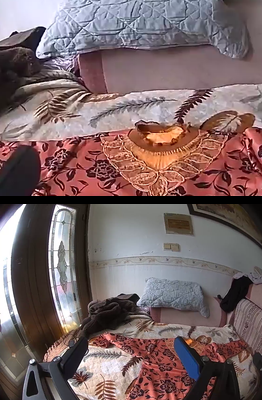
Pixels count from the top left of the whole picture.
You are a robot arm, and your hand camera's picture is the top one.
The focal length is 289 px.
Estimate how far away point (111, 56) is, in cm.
89.7
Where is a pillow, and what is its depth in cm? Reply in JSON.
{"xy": [143, 13], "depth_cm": 81.6}
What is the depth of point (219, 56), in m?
0.86
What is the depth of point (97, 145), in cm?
63.8
